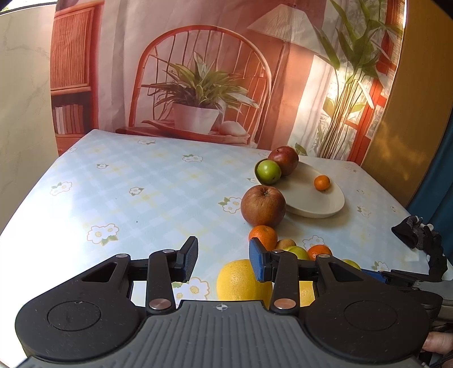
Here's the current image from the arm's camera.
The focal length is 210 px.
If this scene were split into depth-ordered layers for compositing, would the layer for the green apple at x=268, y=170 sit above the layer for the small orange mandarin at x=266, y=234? No
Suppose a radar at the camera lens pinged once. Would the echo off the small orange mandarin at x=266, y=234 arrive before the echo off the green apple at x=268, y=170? Yes
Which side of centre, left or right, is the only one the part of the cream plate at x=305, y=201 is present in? Right
